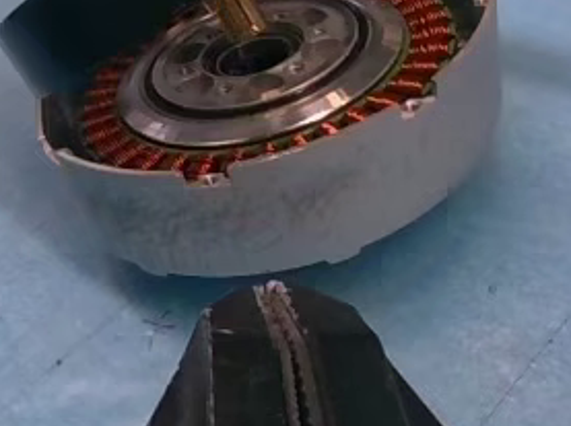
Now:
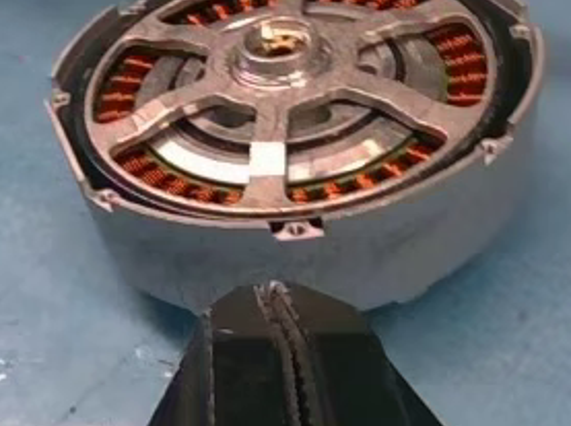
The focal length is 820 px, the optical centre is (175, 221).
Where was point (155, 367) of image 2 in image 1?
[139, 326]
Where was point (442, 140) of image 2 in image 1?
moved
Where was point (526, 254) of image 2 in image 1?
[502, 231]
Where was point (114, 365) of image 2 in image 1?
[100, 322]
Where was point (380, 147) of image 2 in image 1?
moved
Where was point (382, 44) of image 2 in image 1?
moved
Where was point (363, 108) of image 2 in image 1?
moved
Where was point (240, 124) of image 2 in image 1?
moved
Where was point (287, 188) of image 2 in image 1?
moved
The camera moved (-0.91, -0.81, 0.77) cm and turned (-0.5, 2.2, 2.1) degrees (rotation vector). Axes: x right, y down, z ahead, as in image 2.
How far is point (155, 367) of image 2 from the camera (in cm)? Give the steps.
Same point in image 1: (139, 326)
Lens distortion: small
Without the rotation = (139, 326) rotated by (0.5, -2.2, -2.1) degrees = (111, 321)
Disparity in y = 321 - 367 = -46 px
Pixels from centre = 321 - 221 = 100 px
Depth = (focal length * move down - pixels from centre * move ahead) / disparity = (820 * (-0.81) - 100 * 0.77) / (-46) = (-664.2 - 77) / (-46) = -741.2 / (-46) = 16.1 cm
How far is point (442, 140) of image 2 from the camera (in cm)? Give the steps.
Same point in image 1: it moved, so can't triangulate
Depth by eye ≈ 14.5 cm
